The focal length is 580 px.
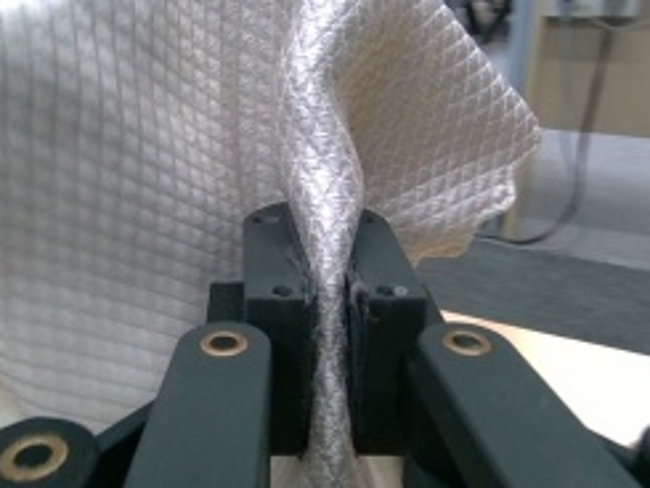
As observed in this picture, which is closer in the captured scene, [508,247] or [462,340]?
[462,340]

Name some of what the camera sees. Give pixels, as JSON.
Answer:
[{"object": "cloth", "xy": [141, 171]}]

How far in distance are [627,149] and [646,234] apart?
0.522 m

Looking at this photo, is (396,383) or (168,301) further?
(168,301)

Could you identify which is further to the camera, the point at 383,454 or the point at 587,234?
the point at 587,234

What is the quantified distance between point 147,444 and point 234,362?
0.015 meters

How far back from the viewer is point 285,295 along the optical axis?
7.8 cm

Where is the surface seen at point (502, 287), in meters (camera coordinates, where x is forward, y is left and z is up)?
(1.413, -0.413, -0.102)

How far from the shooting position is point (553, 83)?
131.9cm

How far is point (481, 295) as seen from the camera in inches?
54.86

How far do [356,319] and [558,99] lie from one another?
138.9 cm

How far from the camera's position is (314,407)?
8.2cm

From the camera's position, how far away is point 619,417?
0.320 metres

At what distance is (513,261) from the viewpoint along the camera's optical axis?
149.5cm

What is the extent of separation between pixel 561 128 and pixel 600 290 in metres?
0.379

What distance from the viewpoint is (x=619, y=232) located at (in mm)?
1569

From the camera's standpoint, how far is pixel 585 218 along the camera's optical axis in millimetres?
1633

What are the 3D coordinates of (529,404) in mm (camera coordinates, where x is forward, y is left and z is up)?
(63, -21, -17)
